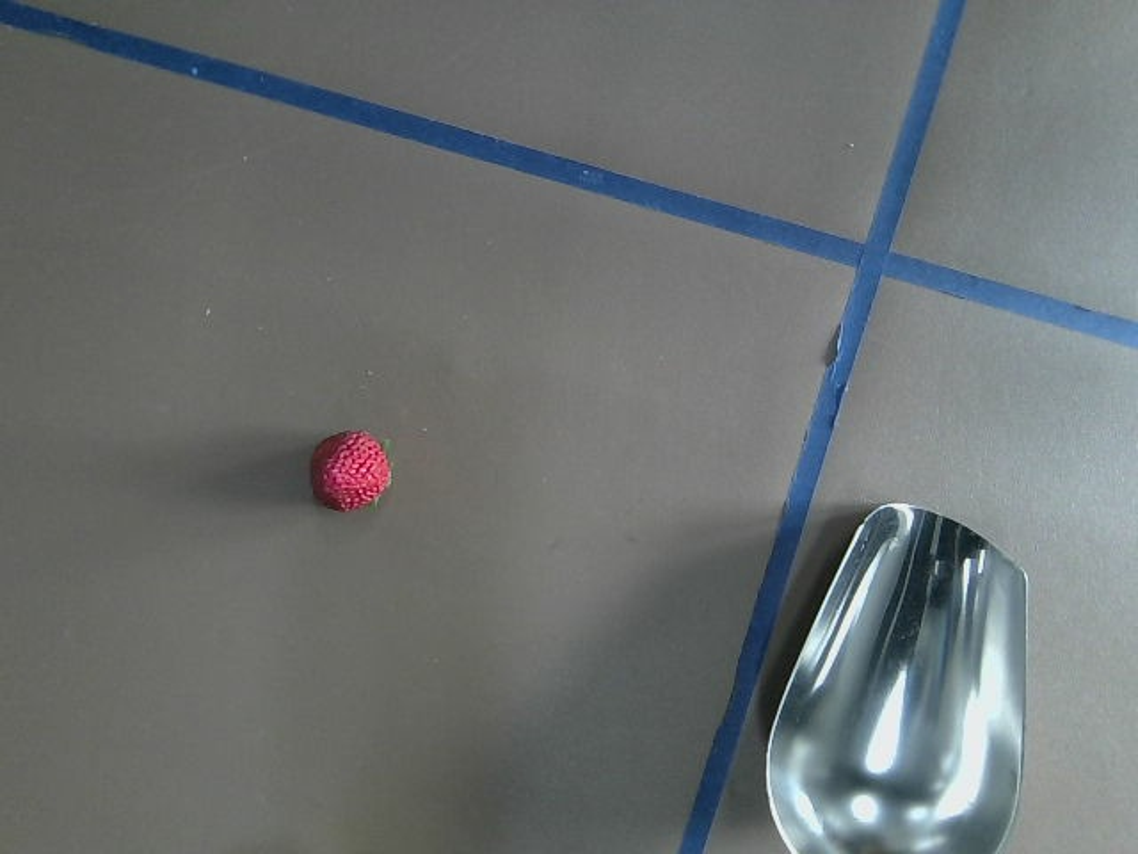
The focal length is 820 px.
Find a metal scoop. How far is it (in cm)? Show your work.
Location: (898, 687)
Edge pixels: (790, 677), (1025, 683)
Size in the image = √((1025 - 790)² + (683 - 677)²) = 235 px
Real size ≈ 9.4 cm
Depth = focal length × real size / size in the image = 820 × 9.4 / 235 = 32.8 cm
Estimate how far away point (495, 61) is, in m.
0.329
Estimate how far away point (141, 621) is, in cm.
34.2
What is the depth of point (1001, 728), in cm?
32.2
